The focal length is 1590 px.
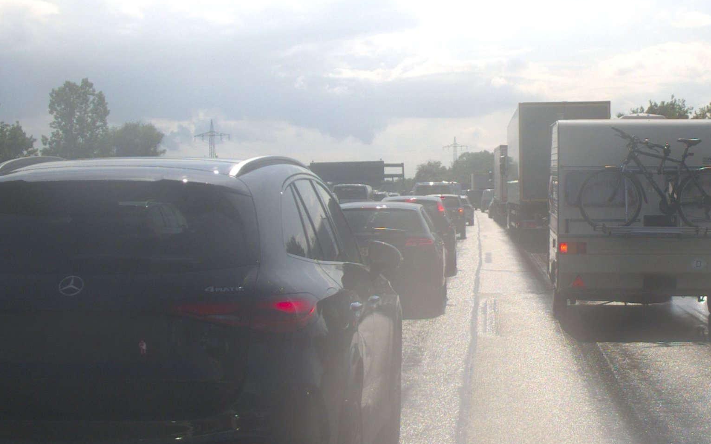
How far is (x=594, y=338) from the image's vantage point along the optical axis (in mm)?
18052

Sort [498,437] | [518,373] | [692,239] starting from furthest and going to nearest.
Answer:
[692,239] → [518,373] → [498,437]

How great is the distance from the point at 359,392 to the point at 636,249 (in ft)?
37.6

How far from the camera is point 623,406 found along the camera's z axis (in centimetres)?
1779

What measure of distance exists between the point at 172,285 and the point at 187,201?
0.29 meters

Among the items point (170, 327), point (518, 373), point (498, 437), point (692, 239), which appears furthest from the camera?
point (692, 239)

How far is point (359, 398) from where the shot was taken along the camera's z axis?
6.70 m

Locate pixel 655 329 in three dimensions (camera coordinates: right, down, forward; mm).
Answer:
(3353, 1192, 17747)

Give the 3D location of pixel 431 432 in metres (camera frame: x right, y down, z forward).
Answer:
(0.48, 1.32, 10.09)

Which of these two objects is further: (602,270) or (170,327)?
(602,270)

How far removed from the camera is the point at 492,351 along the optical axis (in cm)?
1531

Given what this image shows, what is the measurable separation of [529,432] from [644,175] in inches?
315

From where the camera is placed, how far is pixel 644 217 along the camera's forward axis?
17.7m

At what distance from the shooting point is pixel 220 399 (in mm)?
5431

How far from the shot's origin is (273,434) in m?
5.47

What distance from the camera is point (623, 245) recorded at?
17779 mm

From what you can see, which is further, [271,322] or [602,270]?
[602,270]

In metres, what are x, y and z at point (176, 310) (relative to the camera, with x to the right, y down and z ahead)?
(-0.62, 0.30, 5.53)

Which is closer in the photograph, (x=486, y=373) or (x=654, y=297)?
(x=486, y=373)

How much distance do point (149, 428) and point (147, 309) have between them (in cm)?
41

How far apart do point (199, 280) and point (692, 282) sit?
13.0 metres

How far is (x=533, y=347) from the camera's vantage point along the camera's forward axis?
15.6 meters

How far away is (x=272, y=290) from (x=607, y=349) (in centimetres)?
1289
